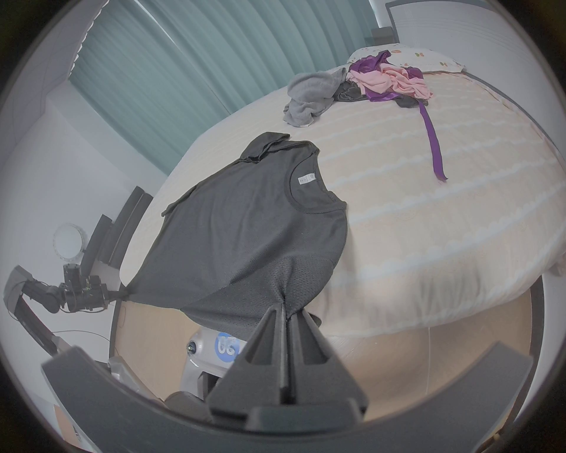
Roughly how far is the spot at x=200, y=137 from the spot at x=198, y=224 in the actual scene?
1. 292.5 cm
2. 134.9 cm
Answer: 2
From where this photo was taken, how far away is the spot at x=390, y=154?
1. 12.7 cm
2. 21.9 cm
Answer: 2
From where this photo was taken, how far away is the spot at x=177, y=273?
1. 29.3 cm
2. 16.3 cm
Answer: 1
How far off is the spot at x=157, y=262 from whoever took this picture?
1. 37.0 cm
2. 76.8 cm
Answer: 1
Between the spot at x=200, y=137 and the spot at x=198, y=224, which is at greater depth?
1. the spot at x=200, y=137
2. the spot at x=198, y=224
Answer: 1
